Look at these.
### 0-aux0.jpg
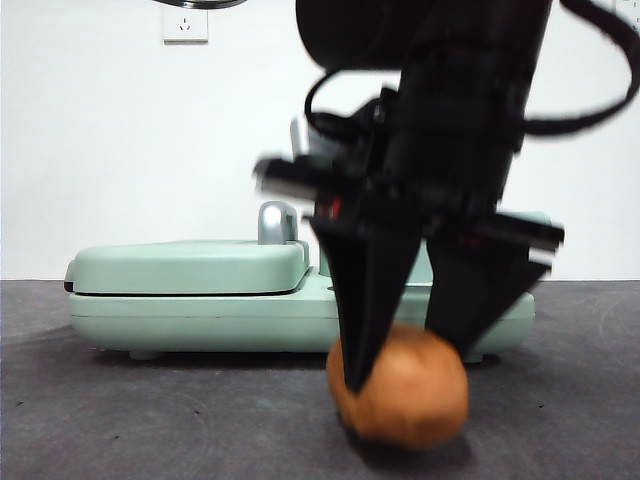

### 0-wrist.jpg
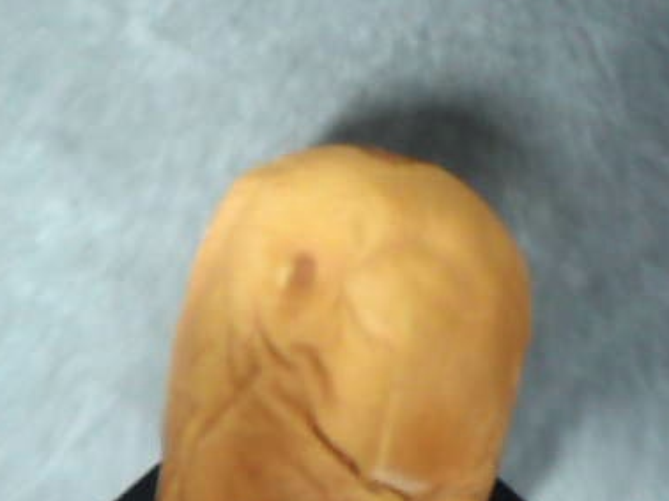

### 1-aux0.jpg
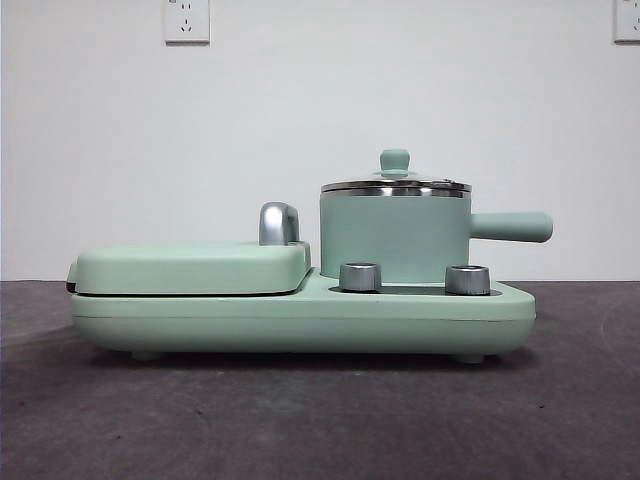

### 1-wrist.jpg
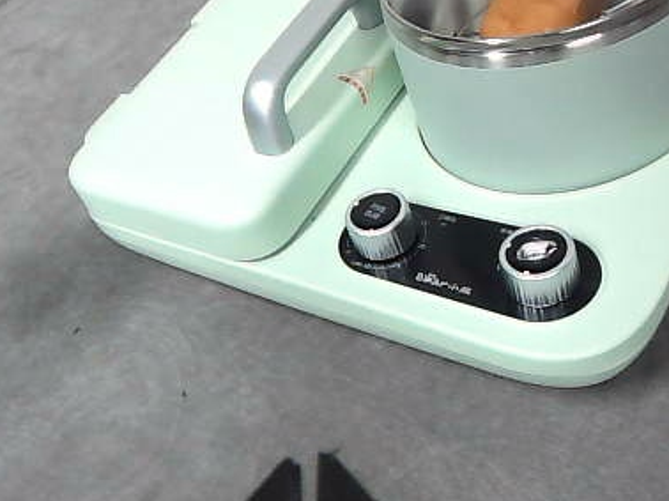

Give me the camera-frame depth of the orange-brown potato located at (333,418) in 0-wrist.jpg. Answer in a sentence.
Seen from the camera, the orange-brown potato located at (333,418) in 0-wrist.jpg lies at a depth of 3.9 in.
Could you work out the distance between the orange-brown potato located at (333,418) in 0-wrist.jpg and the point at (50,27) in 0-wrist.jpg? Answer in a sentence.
The real-world distance between the orange-brown potato located at (333,418) in 0-wrist.jpg and the point at (50,27) in 0-wrist.jpg is approximately 3.4 in.
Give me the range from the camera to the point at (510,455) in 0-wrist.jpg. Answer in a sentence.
Looking through the camera, the point at (510,455) in 0-wrist.jpg is about 5.6 in away.
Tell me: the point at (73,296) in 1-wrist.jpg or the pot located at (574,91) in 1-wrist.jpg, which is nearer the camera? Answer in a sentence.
Between the point at (73,296) in 1-wrist.jpg and the pot located at (574,91) in 1-wrist.jpg, the one that comes first in depth is the pot located at (574,91) in 1-wrist.jpg.
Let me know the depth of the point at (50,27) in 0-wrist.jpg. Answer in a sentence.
Measured from the camera, the point at (50,27) in 0-wrist.jpg is 5.5 in away.
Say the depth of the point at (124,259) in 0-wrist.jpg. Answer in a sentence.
Along the camera's viewing axis, the point at (124,259) in 0-wrist.jpg is 5.7 in out.
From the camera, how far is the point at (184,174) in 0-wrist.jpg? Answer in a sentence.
The distance between the lens and the point at (184,174) in 0-wrist.jpg is 5.5 in.
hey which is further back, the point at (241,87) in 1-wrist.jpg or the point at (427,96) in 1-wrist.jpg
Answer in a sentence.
As for the point at (241,87) in 1-wrist.jpg and the point at (427,96) in 1-wrist.jpg, the farther away is the point at (241,87) in 1-wrist.jpg.
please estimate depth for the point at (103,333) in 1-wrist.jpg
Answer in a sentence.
The estimated depth of the point at (103,333) in 1-wrist.jpg from the camera is 20.3 in.
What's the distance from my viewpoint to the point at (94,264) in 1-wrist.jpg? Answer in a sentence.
The range from the camera to the point at (94,264) in 1-wrist.jpg is 22.2 in.
